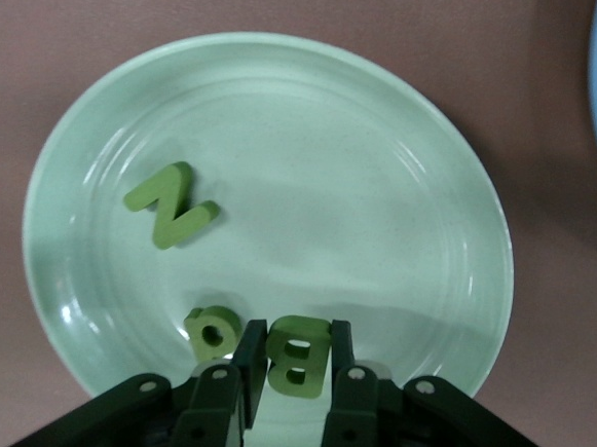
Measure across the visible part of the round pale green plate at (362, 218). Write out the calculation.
Physical size ~ 18.3 cm
Edge pixels: (25, 213), (502, 213)
Size in pixels = 502 - 25 = 477 px
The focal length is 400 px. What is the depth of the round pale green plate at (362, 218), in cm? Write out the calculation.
Depth = focal length * physical size / size in pixels = 400 * 18.3 / 477 = 15.3 cm
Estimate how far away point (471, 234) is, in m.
0.15
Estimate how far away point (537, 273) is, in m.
0.17
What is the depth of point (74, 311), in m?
0.18
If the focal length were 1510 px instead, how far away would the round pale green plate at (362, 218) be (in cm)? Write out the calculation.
Depth = focal length * physical size / size in pixels = 1510 * 18.3 / 477 = 57.9 cm
